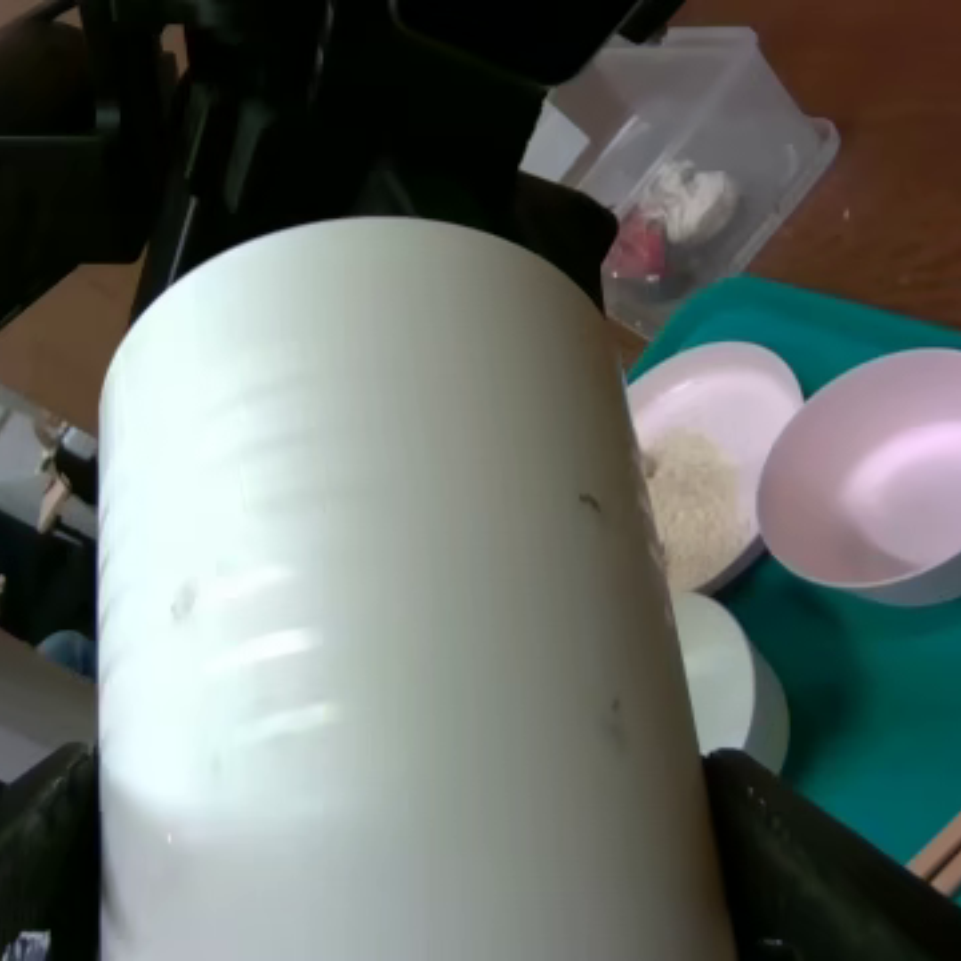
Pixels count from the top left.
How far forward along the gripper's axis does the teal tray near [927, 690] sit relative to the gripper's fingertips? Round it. 9 in ahead.
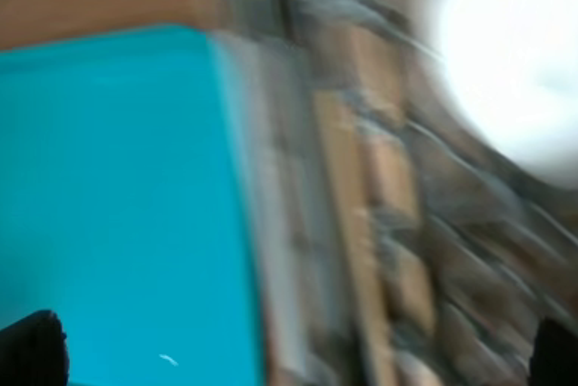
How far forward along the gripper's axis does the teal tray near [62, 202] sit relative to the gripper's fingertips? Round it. 11 in ahead.
